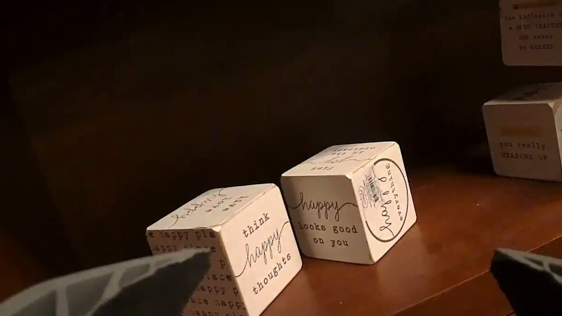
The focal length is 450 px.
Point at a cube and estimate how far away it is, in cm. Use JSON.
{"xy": [243, 224], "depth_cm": 31.6}
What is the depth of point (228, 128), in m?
0.52
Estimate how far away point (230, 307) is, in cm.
31.2
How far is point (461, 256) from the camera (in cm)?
32.2
